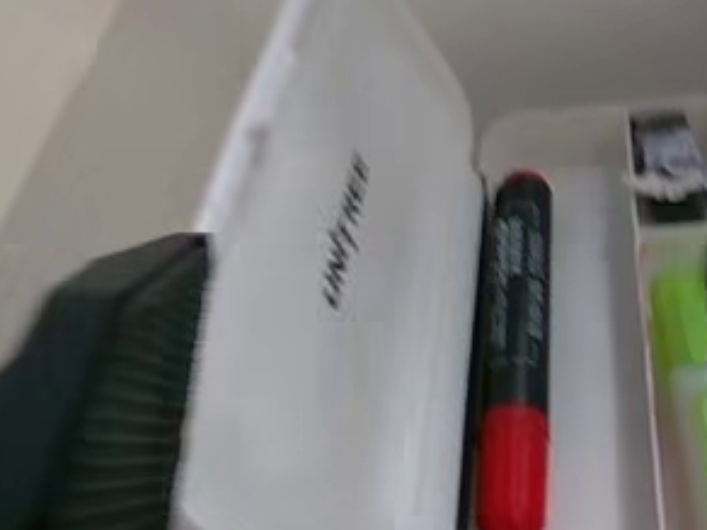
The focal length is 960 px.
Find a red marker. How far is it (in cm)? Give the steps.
Location: (514, 352)
Opposite edges: (476, 362), (548, 363)
Span in the image = √((548 − 476)² + (363 − 362)²) = 72 px
Physical span ≈ 1.9 cm
Depth = focal length × physical span ÷ span in the image = 960 × 1.9 ÷ 72 = 25.3 cm
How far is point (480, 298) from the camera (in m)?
0.271
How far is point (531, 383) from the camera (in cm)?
24.0
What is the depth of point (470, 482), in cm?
23.2
